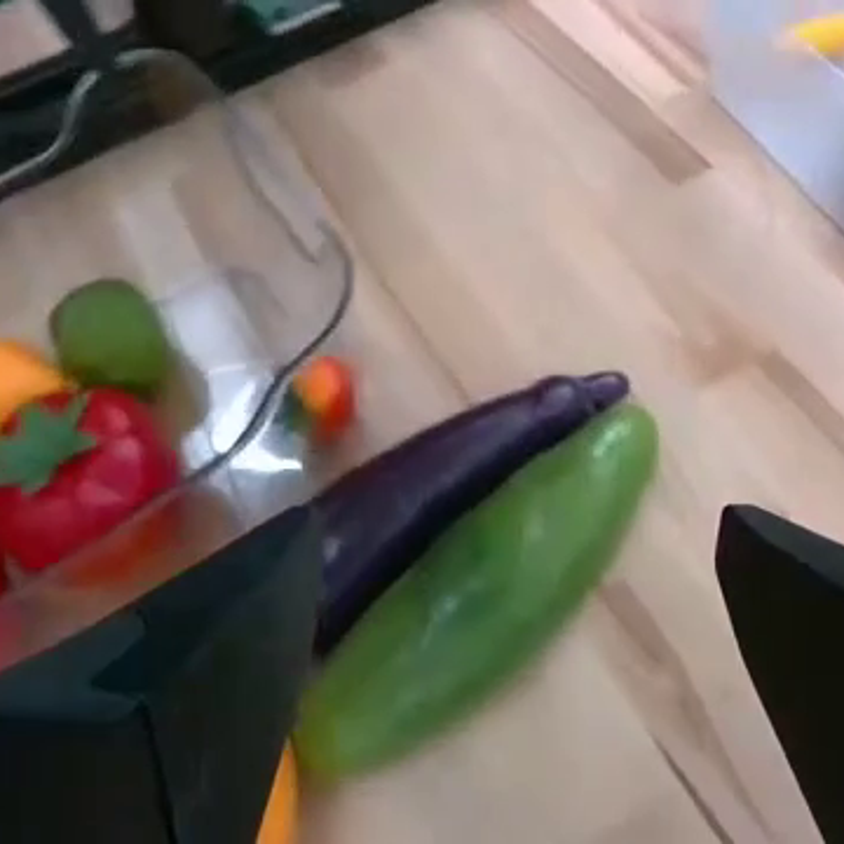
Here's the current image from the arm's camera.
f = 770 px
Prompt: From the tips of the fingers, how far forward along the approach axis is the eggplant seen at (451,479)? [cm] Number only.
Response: 14.7

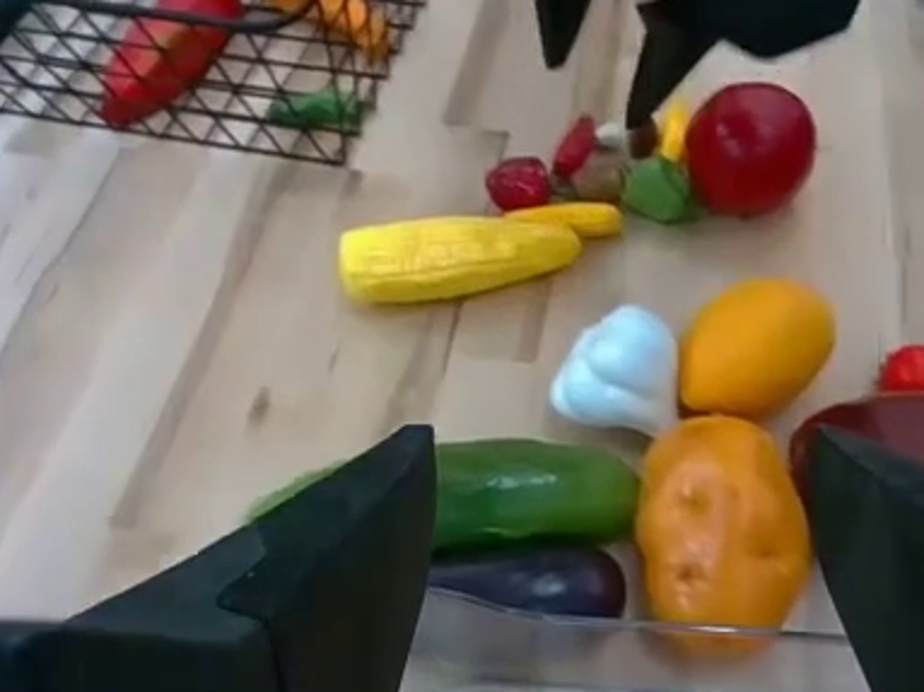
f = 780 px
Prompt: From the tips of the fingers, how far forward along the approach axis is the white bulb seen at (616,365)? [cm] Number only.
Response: 20.2

